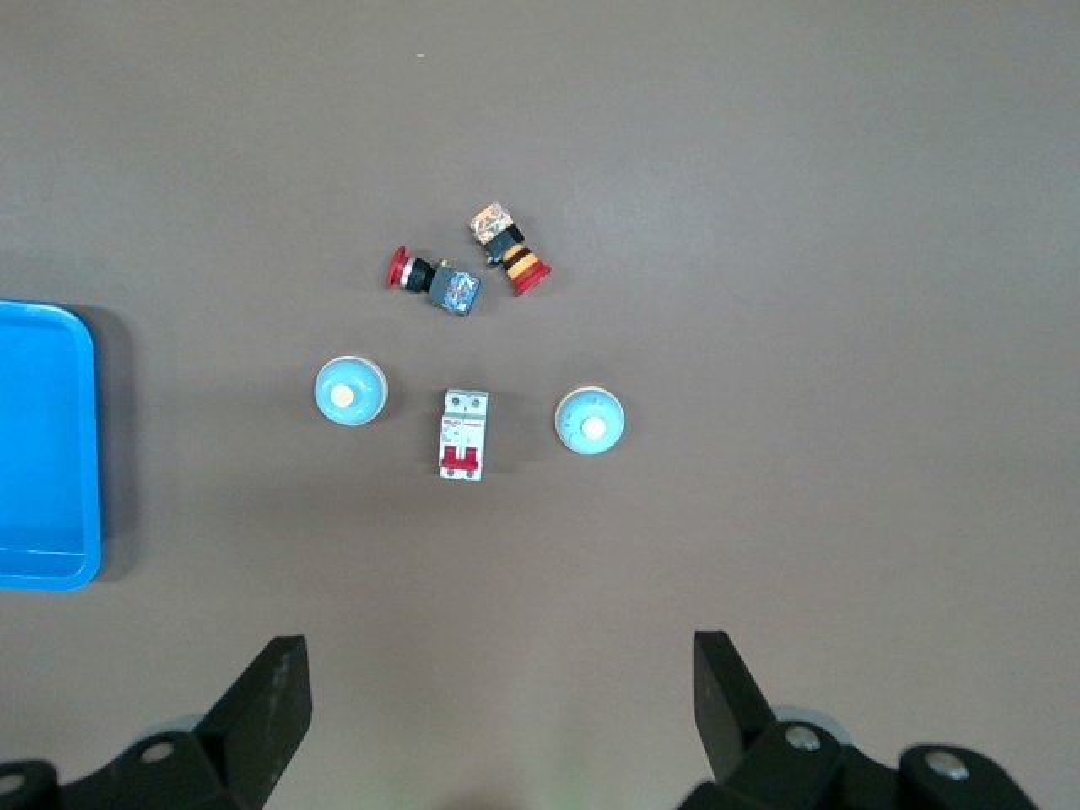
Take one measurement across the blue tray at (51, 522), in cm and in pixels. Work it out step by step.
Actual size ≈ 26.1 cm
Edge pixels: (50, 306), (50, 589)
Size in the image = 589 - 306 = 283 px
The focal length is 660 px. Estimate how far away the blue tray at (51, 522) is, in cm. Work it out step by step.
Distance from the camera = focal length × actual size / size in the image = 660 × 26.1 / 283 = 60.9 cm
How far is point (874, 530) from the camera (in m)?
0.65
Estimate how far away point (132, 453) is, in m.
0.61
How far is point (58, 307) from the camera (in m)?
0.55
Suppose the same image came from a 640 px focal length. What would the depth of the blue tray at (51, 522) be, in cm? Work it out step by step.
Distance from the camera = focal length × actual size / size in the image = 640 × 26.1 / 283 = 59.0 cm
